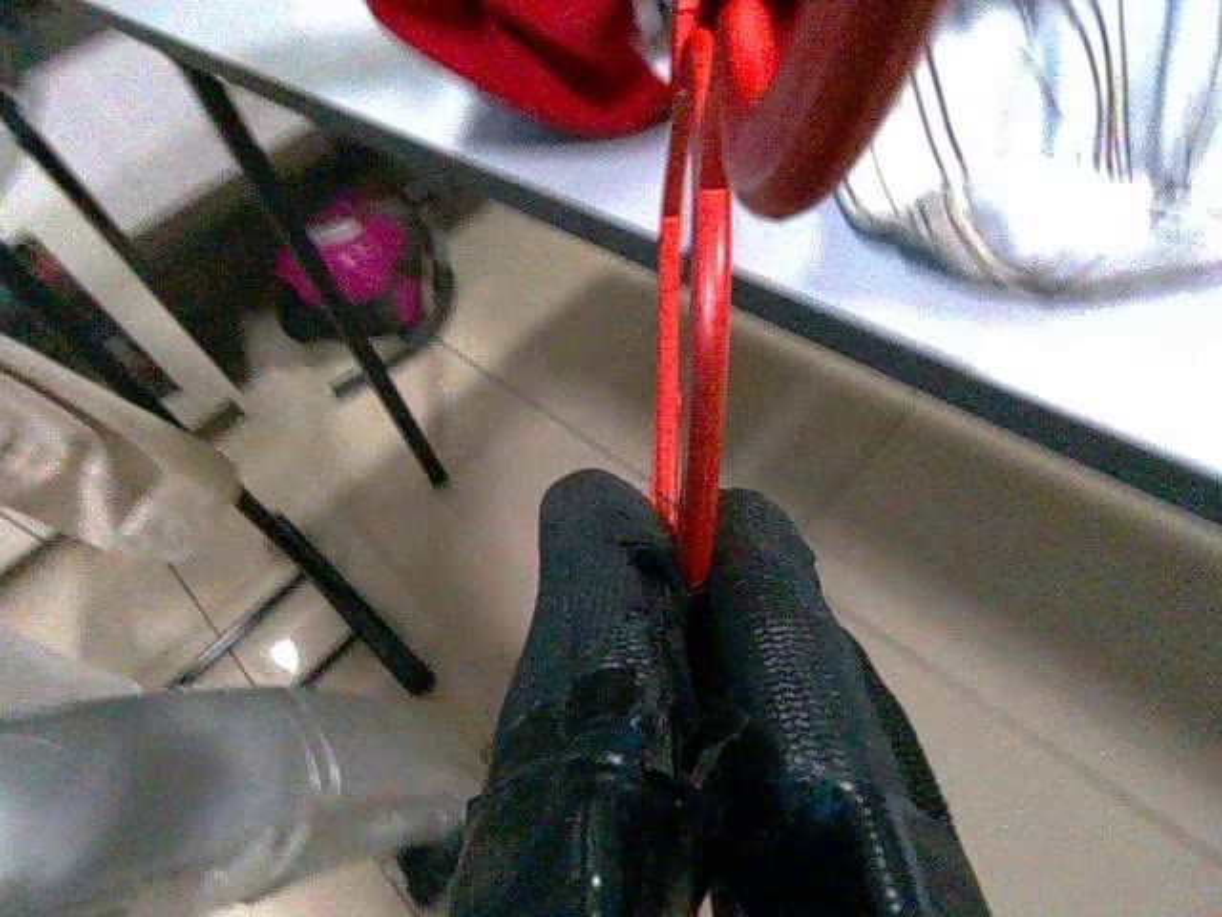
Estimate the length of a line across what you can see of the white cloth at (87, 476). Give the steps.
Actual span ≈ 13.1 cm
Endpoints: (59, 530), (127, 401)
Span in pixels = √((127 − 59)² + (530 − 401)²) = 146 px
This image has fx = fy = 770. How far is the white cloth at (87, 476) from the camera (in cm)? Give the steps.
Distance = focal length × actual span ÷ span in pixels = 770 × 13.1 ÷ 146 = 69.1 cm
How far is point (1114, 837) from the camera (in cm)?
70.5
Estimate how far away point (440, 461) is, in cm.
113.0
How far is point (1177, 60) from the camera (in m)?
0.17
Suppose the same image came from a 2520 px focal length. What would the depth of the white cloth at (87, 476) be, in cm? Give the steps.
Distance = focal length × actual span ÷ span in pixels = 2520 × 13.1 ÷ 146 = 226.1 cm
